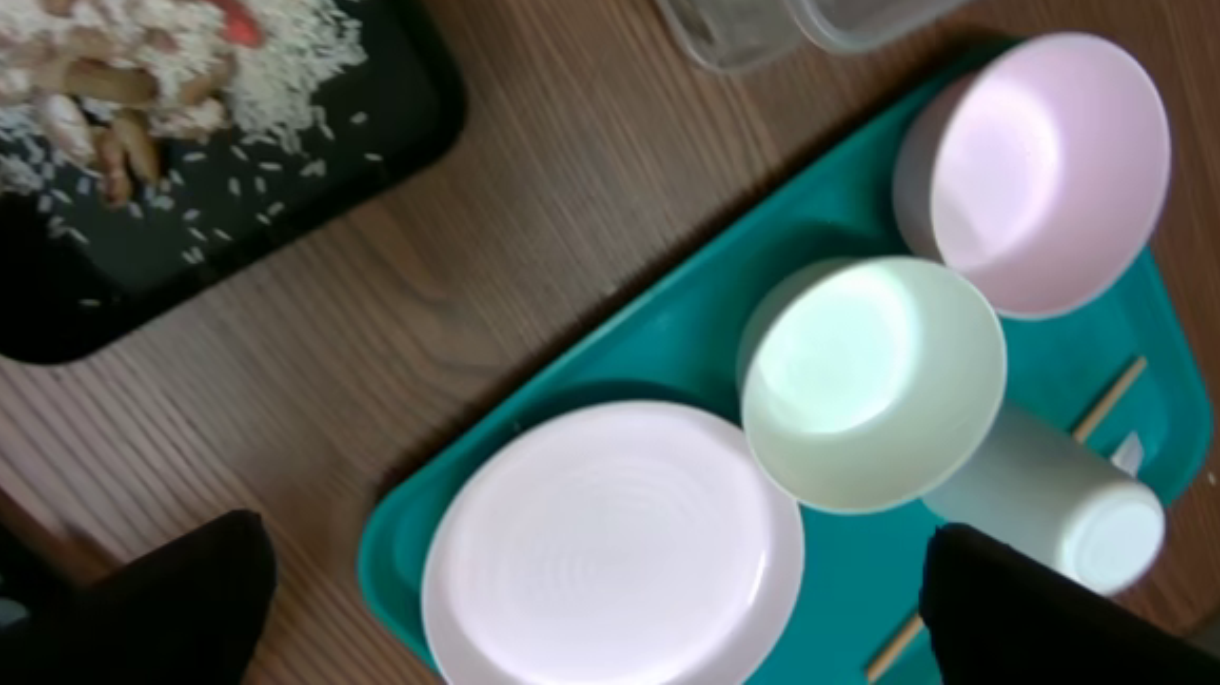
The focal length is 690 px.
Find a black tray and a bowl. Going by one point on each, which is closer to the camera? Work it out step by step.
Black tray: at (47, 296), depth ≈ 25.6 cm
Bowl: at (873, 355), depth ≈ 32.9 cm
Compare the depths: 25.6 < 32.9
Closer to the camera: black tray
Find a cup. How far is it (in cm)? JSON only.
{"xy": [1035, 492], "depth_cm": 31.2}
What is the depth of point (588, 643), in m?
0.347
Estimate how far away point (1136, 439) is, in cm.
39.8
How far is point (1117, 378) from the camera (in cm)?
38.7
